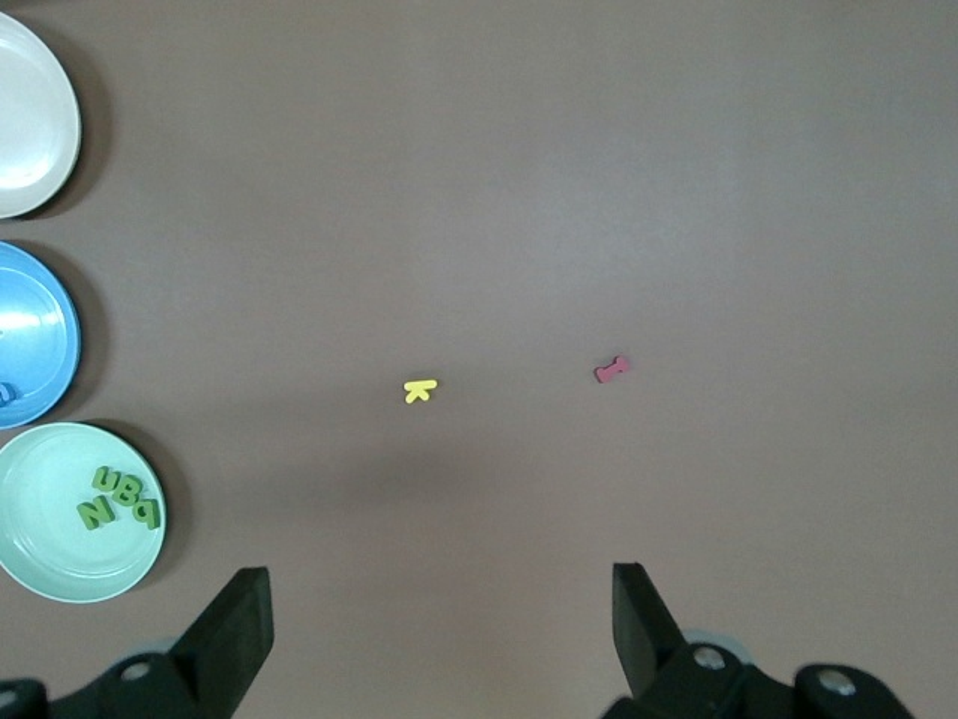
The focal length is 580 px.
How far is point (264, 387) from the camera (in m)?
0.612
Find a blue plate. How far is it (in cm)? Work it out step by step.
Pixel: (38, 315)
Edge pixels: (39, 262), (39, 415)
Span in the image = 415 − 262 = 153 px
Actual span ≈ 15.8 cm
Distance from the camera = focal length × actual span / span in the image = 580 × 15.8 / 153 = 59.9 cm
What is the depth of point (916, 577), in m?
0.616
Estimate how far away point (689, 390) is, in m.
0.599
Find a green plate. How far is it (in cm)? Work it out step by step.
Pixel: (65, 560)
Edge pixels: (83, 424), (83, 601)
Span in the image = 601 − 424 = 177 px
Actual span ≈ 19.6 cm
Distance from the camera = focal length × actual span / span in the image = 580 × 19.6 / 177 = 64.2 cm
